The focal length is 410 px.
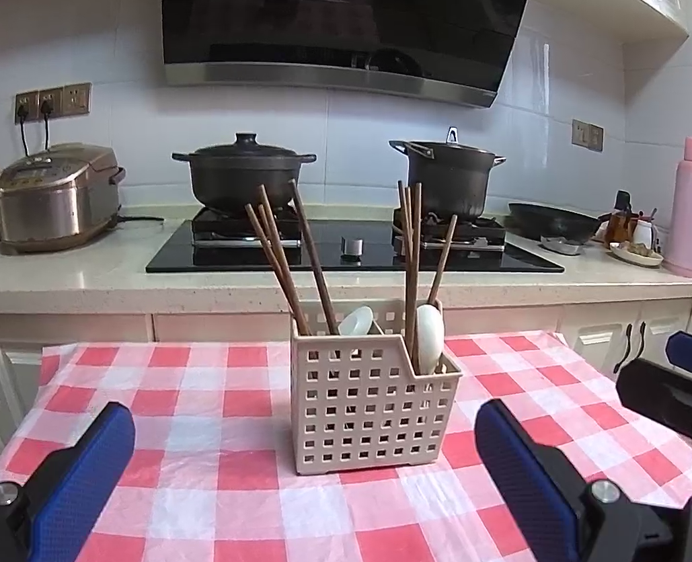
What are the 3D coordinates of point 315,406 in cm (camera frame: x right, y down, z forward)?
(-2.4, 10.3, 33.1)

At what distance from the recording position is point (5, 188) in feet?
1.985

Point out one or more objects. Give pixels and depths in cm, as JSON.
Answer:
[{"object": "red-and-white checked tablecloth", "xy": [294, 554], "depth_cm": 26.7}, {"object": "black hob", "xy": [348, 251], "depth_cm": 71.4}, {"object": "cream perforated basket", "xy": [371, 406], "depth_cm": 34.5}, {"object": "white spoon", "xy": [430, 335], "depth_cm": 37.9}, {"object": "counter", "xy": [105, 278], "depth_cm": 56.7}]

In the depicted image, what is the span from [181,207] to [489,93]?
3.055 ft

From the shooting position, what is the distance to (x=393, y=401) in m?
0.343

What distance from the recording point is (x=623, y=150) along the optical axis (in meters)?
1.350

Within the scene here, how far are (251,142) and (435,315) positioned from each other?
58.8 centimetres

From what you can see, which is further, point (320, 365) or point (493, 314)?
point (493, 314)

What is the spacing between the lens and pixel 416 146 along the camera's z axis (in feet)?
2.775

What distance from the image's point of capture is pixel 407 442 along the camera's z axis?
1.193 feet

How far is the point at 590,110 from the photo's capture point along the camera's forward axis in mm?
1269

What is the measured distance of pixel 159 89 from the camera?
3.150 feet

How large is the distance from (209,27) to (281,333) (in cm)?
73.5

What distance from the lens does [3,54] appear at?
782 mm

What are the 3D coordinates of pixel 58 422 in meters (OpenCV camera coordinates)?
(-0.320, 0.160, 0.366)

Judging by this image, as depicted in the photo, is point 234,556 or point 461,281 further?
point 461,281

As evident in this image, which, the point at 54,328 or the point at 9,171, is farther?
the point at 9,171

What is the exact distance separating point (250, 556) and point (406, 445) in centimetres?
17.4
